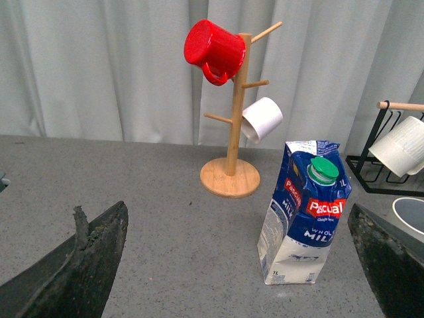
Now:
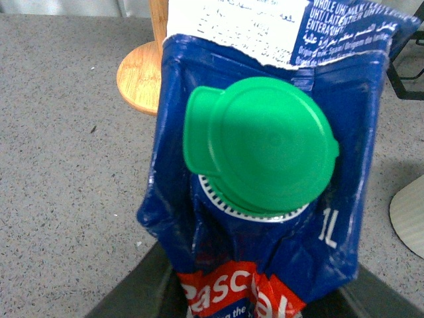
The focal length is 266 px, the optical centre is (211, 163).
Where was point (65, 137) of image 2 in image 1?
[175, 206]
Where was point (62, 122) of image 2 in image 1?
[171, 199]
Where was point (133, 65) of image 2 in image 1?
[209, 170]
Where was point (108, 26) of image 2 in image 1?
[188, 149]
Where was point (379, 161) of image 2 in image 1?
hidden
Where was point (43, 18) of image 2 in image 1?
[149, 144]
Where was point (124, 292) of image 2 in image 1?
on the gripper
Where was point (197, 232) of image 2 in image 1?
moved
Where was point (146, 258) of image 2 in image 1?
on the gripper
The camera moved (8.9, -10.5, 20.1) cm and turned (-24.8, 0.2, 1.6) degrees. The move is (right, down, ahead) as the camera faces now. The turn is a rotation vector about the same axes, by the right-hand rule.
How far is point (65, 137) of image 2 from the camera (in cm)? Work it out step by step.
In image 1: (175, 206)
Lens distortion: small
Corrected for the turn = (175, 206) rotated by (24.8, -0.2, -1.6) degrees = (173, 90)
Shift in x = 173 - 65 = 108 px
Pixels from centre = 173 - 211 = -38 px
Depth = (focal length * move right - pixels from centre * move ahead) / shift = (266 * 8.9 - (-38) * 20.1) / 108 = (2367.4 - (-763.8)) / 108 = 3131.2 / 108 = 29.0 cm
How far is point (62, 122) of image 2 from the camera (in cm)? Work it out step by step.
In image 1: (171, 199)
Lens distortion: small
Corrected for the turn = (171, 199) rotated by (24.8, -0.2, -1.6) degrees = (168, 82)
Shift in x = 168 - 62 = 106 px
Pixels from centre = 168 - 211 = -43 px
Depth = (focal length * move right - pixels from centre * move ahead) / shift = (266 * 8.9 - (-43) * 20.1) / 106 = (2367.4 - (-864.3)) / 106 = 3231.7 / 106 = 30.5 cm
